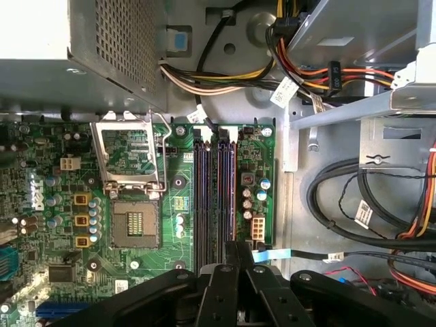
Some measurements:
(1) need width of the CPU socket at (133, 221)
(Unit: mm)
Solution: 40 mm
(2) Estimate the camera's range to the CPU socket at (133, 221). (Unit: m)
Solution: 0.230 m
